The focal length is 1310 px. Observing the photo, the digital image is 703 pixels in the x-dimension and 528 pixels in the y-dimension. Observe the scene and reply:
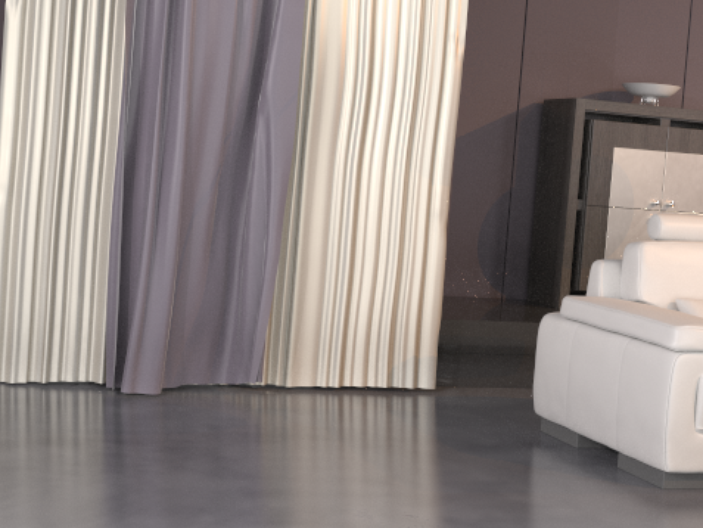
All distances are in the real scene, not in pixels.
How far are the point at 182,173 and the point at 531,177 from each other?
2560 millimetres

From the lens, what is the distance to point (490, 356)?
589 cm

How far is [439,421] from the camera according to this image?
5.02 m

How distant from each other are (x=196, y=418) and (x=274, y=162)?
1087mm

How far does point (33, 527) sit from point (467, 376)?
2944mm

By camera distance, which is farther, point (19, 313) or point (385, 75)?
point (385, 75)

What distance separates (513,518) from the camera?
3678mm

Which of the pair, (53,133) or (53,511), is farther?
(53,133)

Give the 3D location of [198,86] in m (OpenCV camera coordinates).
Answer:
(-0.59, -0.69, 5.02)

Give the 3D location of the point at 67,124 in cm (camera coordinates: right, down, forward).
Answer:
(-110, -54, 504)

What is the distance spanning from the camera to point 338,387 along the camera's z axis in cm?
549

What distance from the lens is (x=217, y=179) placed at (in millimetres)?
5126

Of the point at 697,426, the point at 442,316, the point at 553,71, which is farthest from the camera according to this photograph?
the point at 553,71

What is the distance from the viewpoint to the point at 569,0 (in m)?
6.95

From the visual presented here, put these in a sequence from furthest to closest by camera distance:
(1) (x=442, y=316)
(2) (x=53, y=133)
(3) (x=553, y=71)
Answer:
(3) (x=553, y=71), (1) (x=442, y=316), (2) (x=53, y=133)

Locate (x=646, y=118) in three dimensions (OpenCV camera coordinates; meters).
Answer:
(1.55, -0.76, 6.86)

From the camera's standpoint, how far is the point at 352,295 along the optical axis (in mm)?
5506

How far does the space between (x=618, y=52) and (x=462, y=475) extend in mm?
3620

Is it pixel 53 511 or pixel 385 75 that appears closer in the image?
pixel 53 511

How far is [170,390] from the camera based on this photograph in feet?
17.1

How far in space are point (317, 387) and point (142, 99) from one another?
1436mm

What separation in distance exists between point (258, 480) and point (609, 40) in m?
4.04

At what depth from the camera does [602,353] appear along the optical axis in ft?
14.8
